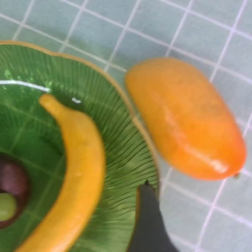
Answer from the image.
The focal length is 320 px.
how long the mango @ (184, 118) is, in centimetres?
11.4 centimetres
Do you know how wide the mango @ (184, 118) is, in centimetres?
6.6 centimetres
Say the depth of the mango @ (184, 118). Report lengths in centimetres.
25.8 centimetres
